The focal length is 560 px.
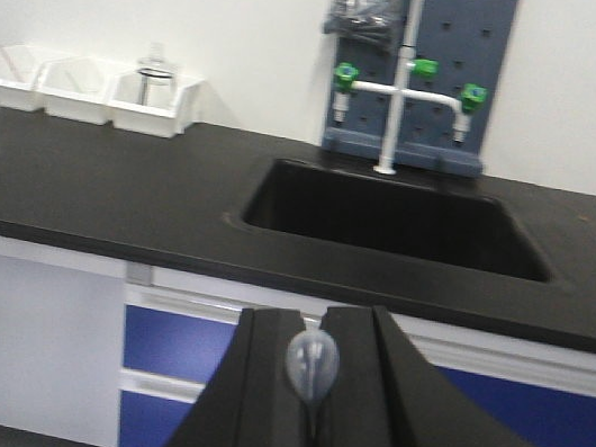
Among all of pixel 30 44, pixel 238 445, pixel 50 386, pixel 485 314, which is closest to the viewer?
pixel 238 445

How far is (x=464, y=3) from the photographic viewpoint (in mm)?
1254

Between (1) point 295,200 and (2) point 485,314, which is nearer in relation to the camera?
(2) point 485,314

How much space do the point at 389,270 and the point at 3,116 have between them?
911 mm

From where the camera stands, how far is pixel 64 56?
142.0cm

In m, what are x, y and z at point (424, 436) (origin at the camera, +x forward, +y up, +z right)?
(0.077, -0.029, 0.017)

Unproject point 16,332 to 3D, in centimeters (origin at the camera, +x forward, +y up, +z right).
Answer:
(123.3, -23.4, -60.4)

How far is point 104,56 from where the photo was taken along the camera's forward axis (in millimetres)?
1422

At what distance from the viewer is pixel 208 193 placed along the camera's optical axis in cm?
99.2

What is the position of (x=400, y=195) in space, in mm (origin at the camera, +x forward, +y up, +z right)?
(1229, 62, 229)

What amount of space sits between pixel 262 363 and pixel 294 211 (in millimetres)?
1172

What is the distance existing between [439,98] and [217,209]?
57.3 centimetres

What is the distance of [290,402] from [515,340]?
0.718 metres

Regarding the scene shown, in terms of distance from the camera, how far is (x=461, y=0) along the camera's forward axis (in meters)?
1.251

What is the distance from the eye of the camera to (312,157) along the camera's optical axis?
1.304 meters

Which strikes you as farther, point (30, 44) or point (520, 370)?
point (30, 44)

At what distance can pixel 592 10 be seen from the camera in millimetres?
1255

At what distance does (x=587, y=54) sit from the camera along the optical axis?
1289 mm

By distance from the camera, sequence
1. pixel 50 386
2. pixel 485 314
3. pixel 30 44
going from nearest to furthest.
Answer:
pixel 485 314 < pixel 50 386 < pixel 30 44

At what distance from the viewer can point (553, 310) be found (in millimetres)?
774

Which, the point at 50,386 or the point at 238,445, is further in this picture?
the point at 50,386

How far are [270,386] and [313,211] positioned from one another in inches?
46.18

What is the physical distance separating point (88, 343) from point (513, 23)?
1202 millimetres
